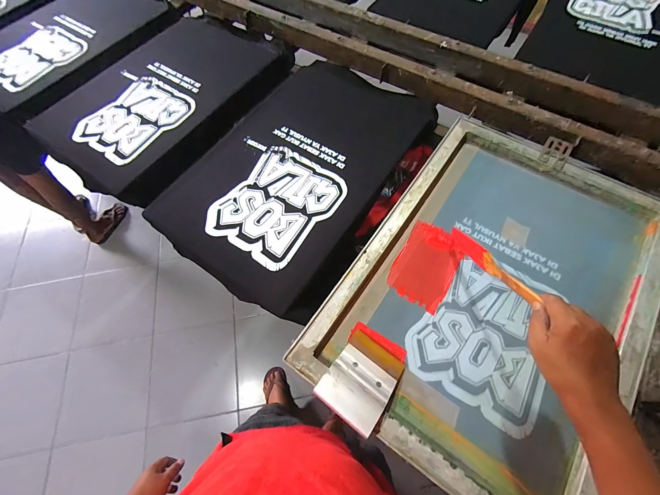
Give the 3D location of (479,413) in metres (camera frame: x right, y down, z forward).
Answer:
(0.235, 0.260, 0.459)

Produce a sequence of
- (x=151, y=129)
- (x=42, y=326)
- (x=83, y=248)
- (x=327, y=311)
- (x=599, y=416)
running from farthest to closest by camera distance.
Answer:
(x=83, y=248) → (x=42, y=326) → (x=151, y=129) → (x=327, y=311) → (x=599, y=416)

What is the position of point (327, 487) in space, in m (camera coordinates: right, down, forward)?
(-0.003, 0.256, 0.312)

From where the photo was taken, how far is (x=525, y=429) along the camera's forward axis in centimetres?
44.7

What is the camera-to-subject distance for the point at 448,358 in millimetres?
494

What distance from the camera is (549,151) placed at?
632 millimetres

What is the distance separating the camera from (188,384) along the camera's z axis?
51.46 inches

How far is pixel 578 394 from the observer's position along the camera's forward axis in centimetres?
30.8

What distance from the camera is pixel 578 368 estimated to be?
312 millimetres

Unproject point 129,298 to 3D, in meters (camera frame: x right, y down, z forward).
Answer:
(-1.055, 0.268, 1.527)

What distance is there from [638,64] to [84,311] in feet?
7.754

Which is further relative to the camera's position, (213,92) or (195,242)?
(213,92)

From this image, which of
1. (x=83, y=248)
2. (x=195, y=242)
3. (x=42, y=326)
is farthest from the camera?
(x=83, y=248)

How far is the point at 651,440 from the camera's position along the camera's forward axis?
3.626ft

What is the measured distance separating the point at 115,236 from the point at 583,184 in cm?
204.8

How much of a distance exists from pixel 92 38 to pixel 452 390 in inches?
53.71

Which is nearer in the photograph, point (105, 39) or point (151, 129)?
point (151, 129)

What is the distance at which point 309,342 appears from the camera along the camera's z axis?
1.604 ft

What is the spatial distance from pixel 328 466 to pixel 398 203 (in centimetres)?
45.9

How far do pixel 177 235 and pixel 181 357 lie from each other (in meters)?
0.971

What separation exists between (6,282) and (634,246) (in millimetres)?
2551

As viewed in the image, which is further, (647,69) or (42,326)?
(42,326)

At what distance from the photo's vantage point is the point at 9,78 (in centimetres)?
83.0
